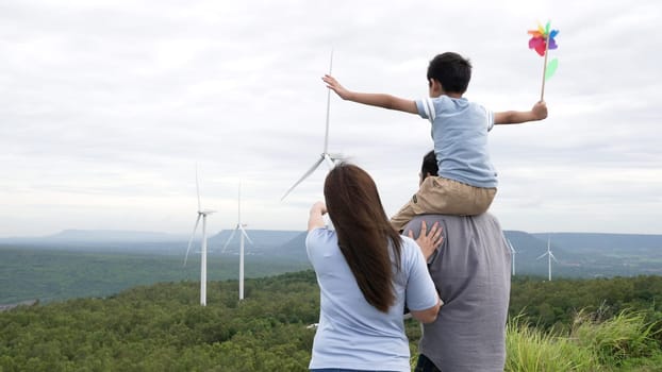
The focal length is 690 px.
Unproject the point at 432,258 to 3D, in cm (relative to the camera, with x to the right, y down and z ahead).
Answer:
(48, 34, 323)

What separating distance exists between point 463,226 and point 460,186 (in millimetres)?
202

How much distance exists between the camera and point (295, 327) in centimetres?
2178

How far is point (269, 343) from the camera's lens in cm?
1827

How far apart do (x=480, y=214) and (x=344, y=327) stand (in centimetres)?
94

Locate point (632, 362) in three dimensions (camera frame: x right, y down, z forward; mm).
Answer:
(3777, 2218, 8641)

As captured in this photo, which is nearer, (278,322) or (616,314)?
(616,314)

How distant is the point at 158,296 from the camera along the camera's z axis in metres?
45.9

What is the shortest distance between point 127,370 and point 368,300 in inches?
411

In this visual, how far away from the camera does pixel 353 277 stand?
9.61 ft

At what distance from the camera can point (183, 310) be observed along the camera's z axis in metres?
25.8

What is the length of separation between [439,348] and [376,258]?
72 cm

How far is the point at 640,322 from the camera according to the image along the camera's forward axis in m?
9.55

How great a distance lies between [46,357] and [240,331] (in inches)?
320

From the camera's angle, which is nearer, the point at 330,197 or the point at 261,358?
the point at 330,197

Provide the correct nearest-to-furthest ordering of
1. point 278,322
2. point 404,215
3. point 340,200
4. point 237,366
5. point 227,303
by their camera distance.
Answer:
1. point 340,200
2. point 404,215
3. point 237,366
4. point 278,322
5. point 227,303

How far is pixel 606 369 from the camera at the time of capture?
8227 millimetres

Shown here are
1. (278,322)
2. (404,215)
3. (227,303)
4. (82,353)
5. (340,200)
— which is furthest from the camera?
(227,303)

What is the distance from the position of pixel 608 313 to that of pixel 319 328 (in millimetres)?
12091

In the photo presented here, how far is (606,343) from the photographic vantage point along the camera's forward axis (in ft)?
29.2

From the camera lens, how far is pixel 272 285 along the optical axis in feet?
176

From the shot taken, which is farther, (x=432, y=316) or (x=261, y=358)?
(x=261, y=358)

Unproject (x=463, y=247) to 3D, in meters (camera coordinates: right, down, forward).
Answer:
(0.62, 0.29, 3.22)
